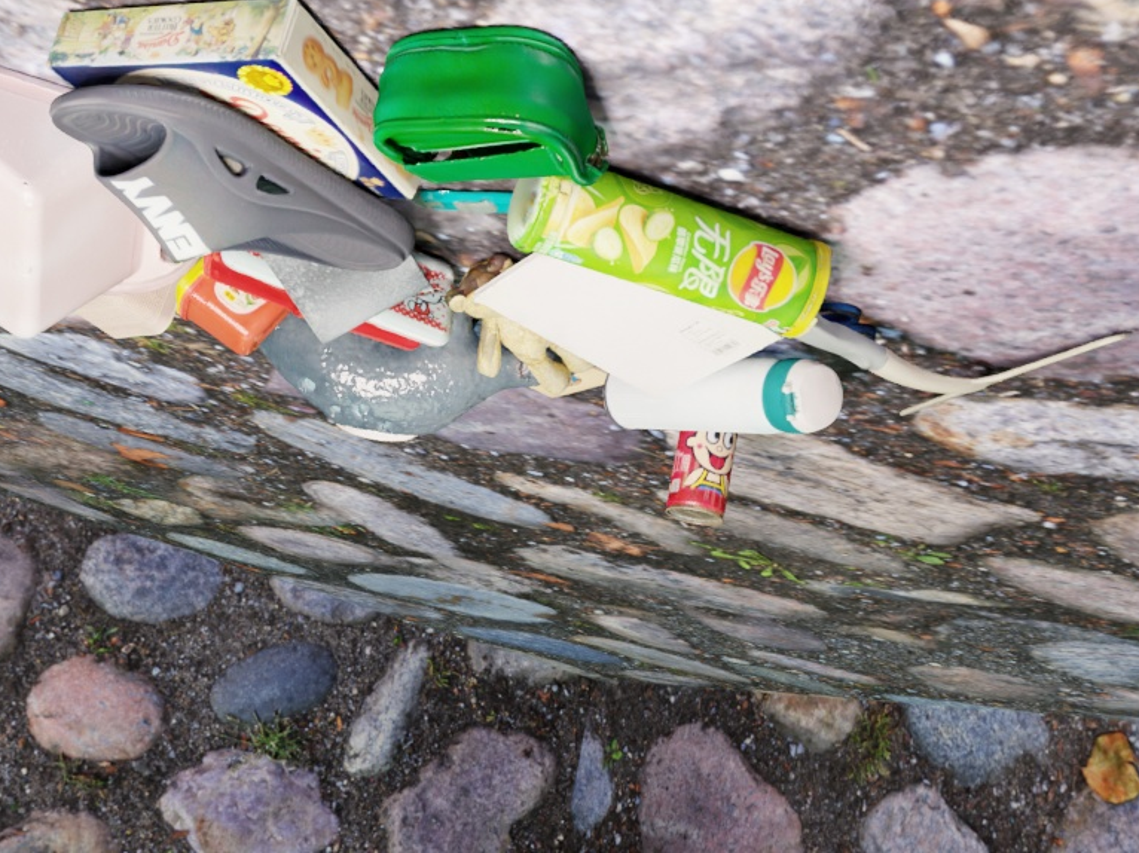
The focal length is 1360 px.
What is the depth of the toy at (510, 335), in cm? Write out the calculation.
Opposite edges: (470, 267), (575, 393)
True span across the view ≈ 13.7 cm
Span in pixels = √((575 − 470)² + (393 − 267)²) = 164 px
Distance = focal length × true span ÷ span in pixels = 1360 × 13.7 ÷ 164 = 113.6 cm
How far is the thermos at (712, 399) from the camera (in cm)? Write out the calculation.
Opposite edges: (604, 394), (842, 394)
True span across the view ≈ 20.5 cm
Span in pixels = 842 − 604 = 238 px
Distance = focal length × true span ÷ span in pixels = 1360 × 20.5 ÷ 238 = 117.1 cm
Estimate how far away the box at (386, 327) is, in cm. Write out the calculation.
Opposite edges: (206, 273), (451, 276)
True span across the view ≈ 19.6 cm
Span in pixels = √((451 − 206)² + (276 − 273)²) = 245 px
Distance = focal length × true span ÷ span in pixels = 1360 × 19.6 ÷ 245 = 108.8 cm
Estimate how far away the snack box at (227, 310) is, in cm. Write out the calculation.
Opposite edges: (186, 272), (274, 329)
True span across the view ≈ 8.8 cm
Span in pixels = √((274 − 186)² + (329 − 272)²) = 105 px
Distance = focal length × true span ÷ span in pixels = 1360 × 8.8 ÷ 105 = 114.0 cm
